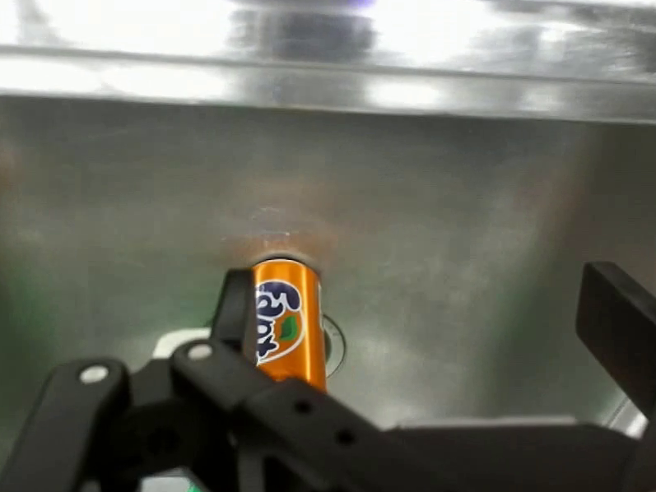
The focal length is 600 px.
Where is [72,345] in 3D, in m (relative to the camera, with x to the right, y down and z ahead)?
(-0.189, 0.074, 0.441)

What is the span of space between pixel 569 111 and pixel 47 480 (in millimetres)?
190

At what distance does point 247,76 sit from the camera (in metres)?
0.187

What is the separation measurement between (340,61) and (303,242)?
0.223m

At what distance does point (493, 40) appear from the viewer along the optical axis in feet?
0.604

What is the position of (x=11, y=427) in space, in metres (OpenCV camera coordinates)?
(-0.212, 0.121, 0.400)

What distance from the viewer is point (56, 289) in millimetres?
401

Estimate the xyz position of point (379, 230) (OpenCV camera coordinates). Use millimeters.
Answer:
(33, -10, 395)

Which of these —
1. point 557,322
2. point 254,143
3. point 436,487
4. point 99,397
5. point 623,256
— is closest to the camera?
point 436,487

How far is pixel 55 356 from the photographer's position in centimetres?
44.0

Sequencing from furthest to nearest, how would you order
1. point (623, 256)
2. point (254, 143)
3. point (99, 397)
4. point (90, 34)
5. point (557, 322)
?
point (557, 322), point (254, 143), point (623, 256), point (90, 34), point (99, 397)

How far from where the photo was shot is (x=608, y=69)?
194 mm

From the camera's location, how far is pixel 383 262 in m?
0.414

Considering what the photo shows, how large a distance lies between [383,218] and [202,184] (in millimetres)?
117

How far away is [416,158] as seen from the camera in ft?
1.173

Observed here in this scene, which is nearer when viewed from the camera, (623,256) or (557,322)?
(623,256)

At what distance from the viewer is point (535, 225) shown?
0.379m

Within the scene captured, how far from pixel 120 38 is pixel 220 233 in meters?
0.223

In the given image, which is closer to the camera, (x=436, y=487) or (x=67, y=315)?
(x=436, y=487)

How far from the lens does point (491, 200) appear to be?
14.86 inches

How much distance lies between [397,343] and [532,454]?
383 mm

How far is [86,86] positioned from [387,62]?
9.5 cm

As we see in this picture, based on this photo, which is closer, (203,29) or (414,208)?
(203,29)
